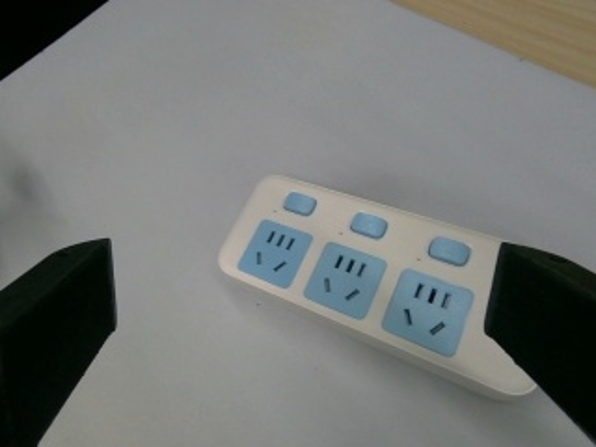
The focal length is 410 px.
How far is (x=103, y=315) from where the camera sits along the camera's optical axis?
0.275ft

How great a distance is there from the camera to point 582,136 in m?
0.254

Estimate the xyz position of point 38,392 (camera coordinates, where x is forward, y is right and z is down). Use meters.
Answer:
(0.061, -0.042, 0.027)

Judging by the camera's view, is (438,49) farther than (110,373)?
Yes

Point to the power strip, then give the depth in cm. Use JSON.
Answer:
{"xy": [367, 280], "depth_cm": 20.9}

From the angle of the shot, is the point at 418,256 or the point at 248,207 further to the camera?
the point at 248,207

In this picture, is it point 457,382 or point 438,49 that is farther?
point 438,49

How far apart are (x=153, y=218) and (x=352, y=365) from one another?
17.3 centimetres

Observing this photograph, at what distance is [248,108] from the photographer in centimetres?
32.0

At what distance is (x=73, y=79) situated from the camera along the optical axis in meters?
0.393

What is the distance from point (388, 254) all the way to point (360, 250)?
14 mm

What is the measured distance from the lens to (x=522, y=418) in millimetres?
195

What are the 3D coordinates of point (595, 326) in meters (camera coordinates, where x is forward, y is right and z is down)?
(0.074, 0.050, 0.018)

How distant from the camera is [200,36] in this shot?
37.6 centimetres

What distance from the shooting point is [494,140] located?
264mm

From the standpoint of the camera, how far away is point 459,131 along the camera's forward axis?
0.272 meters

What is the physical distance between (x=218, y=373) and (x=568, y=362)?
0.623 ft

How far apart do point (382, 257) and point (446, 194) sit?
0.231ft
